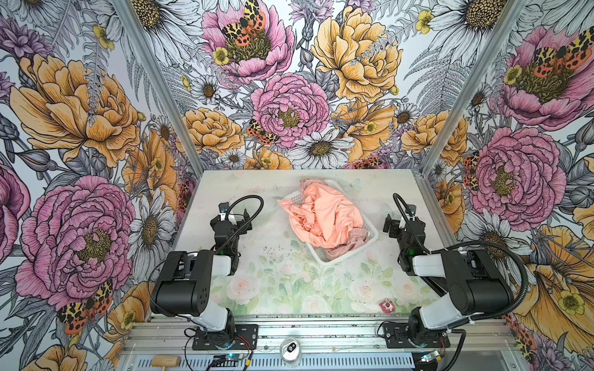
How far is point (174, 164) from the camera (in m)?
1.03
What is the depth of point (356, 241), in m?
0.82
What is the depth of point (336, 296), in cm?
84.1
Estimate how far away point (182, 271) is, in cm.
52.5
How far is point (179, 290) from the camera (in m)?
0.46
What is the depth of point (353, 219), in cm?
88.7
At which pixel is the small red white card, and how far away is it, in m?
(387, 306), 0.764 m
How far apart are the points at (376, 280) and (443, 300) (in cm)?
32.7
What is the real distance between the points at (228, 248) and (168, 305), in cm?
28.8
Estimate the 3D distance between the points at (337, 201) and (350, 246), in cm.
18.1
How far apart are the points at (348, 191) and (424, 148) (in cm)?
44.9
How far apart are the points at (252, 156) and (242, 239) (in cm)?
44.8
